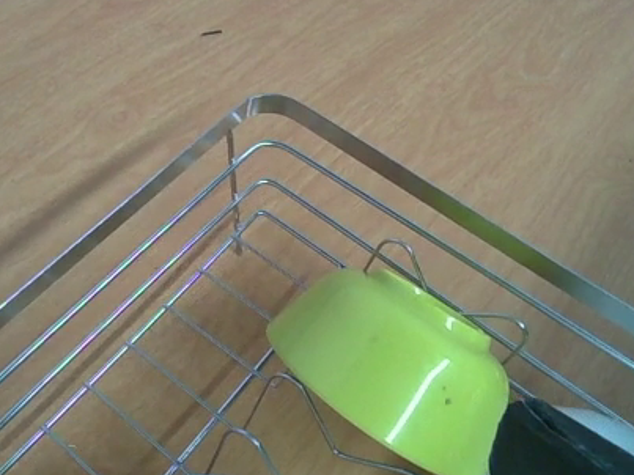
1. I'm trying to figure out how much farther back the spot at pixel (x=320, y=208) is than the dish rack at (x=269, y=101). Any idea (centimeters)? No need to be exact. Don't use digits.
Eleven centimetres
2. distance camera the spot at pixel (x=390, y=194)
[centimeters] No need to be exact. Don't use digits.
Forty-five centimetres
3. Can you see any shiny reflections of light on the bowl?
Yes, there are bright white highlights on its glossy outer surface.
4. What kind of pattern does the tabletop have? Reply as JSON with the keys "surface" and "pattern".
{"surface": "tabletop", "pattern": "wood grain"}
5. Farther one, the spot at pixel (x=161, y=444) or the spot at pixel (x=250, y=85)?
The spot at pixel (x=250, y=85)
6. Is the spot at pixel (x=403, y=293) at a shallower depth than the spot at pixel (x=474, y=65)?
Yes
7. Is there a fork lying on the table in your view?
No, there is no fork in view.
